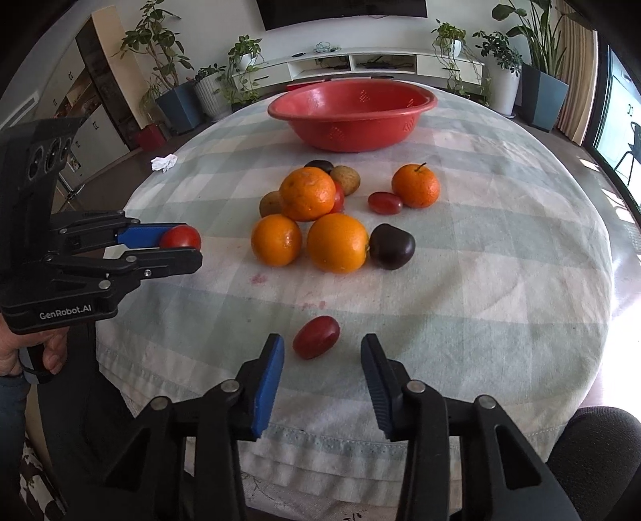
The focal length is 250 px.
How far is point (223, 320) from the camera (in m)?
0.158
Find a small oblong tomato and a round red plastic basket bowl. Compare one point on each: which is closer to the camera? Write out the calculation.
Small oblong tomato: pixel (317, 337), depth: about 12.7 cm
Round red plastic basket bowl: pixel (350, 122), depth: about 18.2 cm
Depths: 12.7 < 18.2
Answer: small oblong tomato
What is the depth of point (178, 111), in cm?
170.4
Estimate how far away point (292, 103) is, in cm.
26.1
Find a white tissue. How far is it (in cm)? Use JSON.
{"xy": [159, 163], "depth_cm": 30.8}
